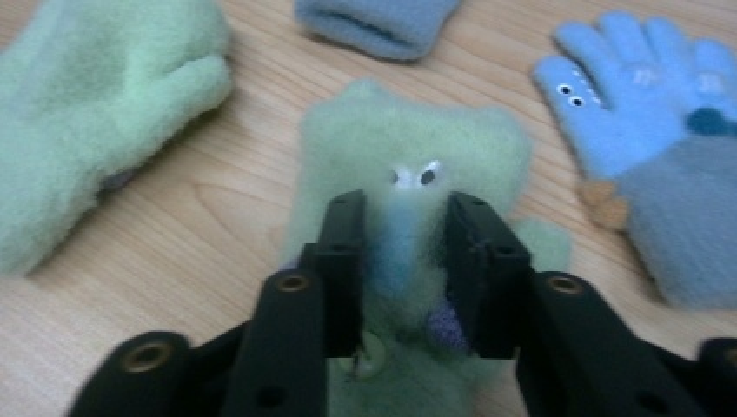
Question: in the picture how much farther away the point at column 689, row 329 is than the green mitten at column 418, row 148
A rough figure will do.
Answer: Around 0.02 m

Question: is the point at column 630, row 91 more distant from the lens than the point at column 37, row 89
Answer: Yes

Question: How much distance separates the camera from the point at column 586, row 245? A rough figure will do.
Answer: Around 0.12 m

